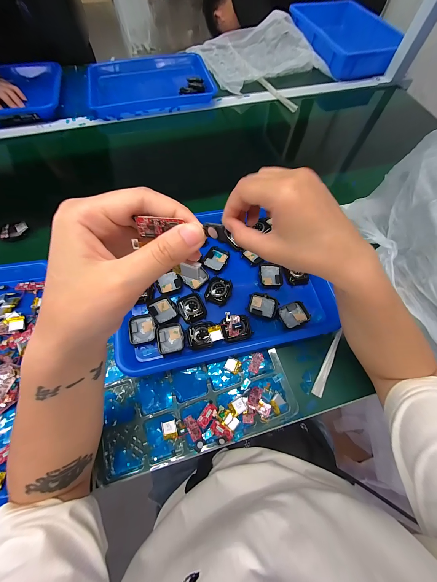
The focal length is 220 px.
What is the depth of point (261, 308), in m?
0.338
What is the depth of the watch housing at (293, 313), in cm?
34.1
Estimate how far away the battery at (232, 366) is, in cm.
32.0
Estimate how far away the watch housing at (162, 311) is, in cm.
33.2
